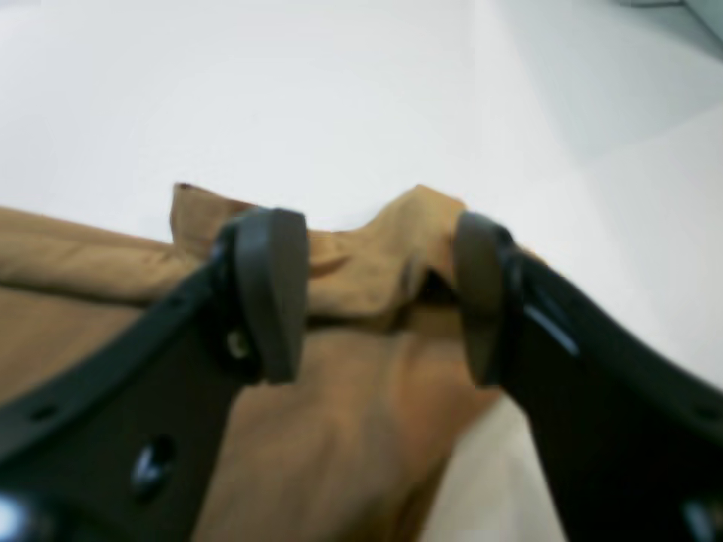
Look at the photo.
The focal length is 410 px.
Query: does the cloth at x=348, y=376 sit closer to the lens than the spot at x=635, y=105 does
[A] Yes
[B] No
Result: A
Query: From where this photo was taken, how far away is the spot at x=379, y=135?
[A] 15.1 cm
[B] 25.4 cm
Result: B
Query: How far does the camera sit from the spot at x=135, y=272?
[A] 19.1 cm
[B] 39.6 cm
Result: A
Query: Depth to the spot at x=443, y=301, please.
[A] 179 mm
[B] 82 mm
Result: A
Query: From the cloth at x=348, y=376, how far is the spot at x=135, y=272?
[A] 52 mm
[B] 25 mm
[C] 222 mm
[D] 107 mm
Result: D
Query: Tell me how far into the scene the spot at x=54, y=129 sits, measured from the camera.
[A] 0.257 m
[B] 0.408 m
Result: A
